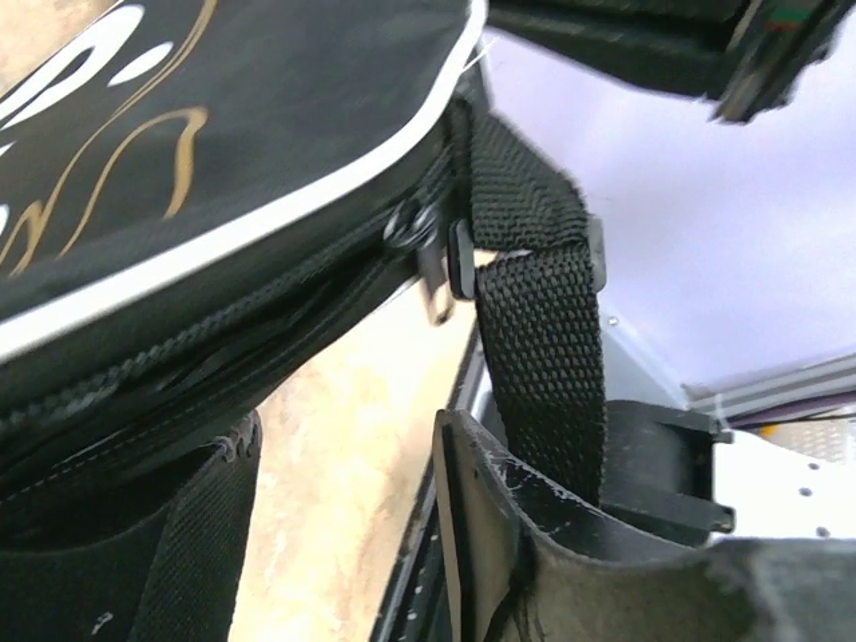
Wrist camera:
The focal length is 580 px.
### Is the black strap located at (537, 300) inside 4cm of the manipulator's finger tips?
No.

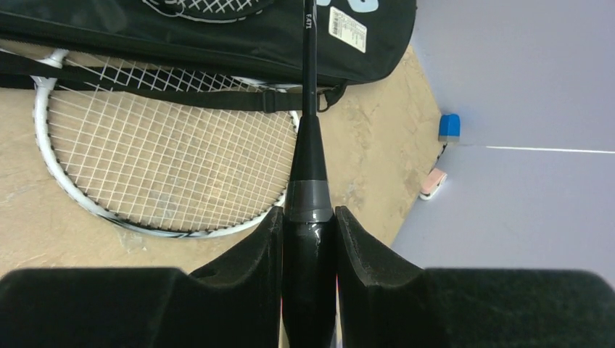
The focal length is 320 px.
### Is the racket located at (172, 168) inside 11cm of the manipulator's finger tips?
No.

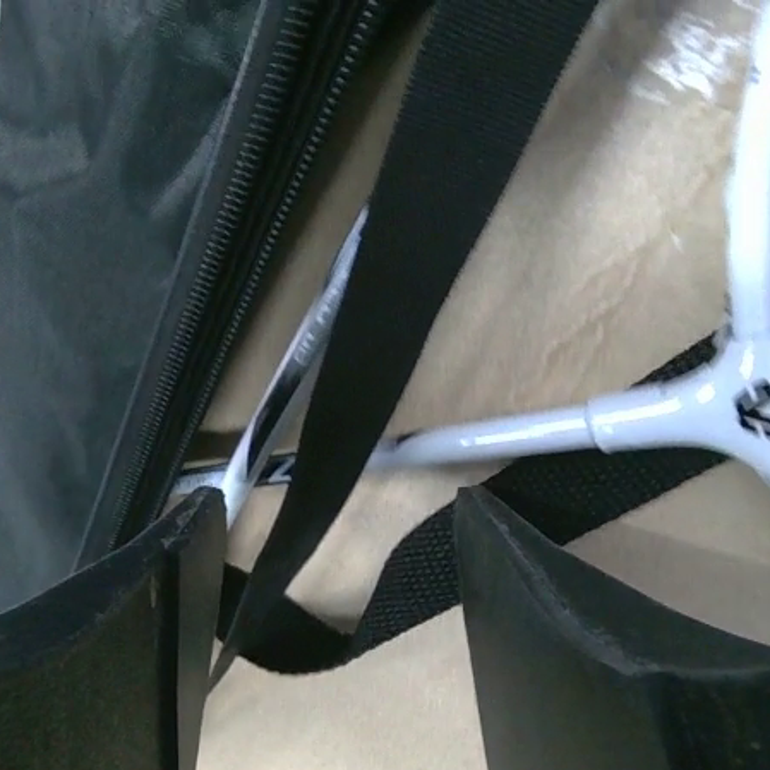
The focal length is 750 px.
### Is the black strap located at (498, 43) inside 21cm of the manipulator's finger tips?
Yes.

